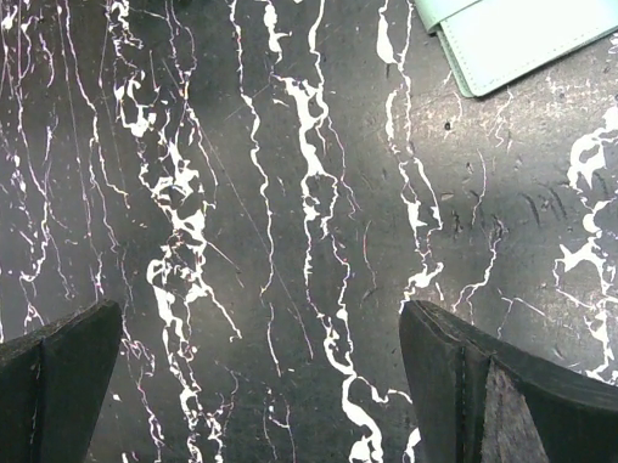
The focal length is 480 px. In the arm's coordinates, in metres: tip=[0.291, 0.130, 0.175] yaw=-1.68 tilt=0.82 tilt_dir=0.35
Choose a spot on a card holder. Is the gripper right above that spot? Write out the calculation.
Card holder: at (516, 13)
Spot straight below the gripper: (380, 242)
Error right in the picture ≈ 0.068 m
Error up in the picture ≈ 0.118 m
Picture right, in the arm's axes = (cos(yaw), sin(yaw)) = (cos(-1.68), sin(-1.68)) = (-0.109, -0.994)
Picture up, in the arm's axes = (-sin(yaw), cos(yaw)) = (0.994, -0.109)
Move = error right · picture right + error up · picture up = 0.068 · (-0.109, -0.994) + 0.118 · (0.994, -0.109) = (0.110, -0.080) m
Target = tip + move = (0.291, 0.130) + (0.110, -0.080) = (0.401, 0.050) m
Distance to move = √(0.110² + (-0.080)²) = 0.136 m
Lined up (within 0.02 m)? 0.136 ≥ 0.02, so no
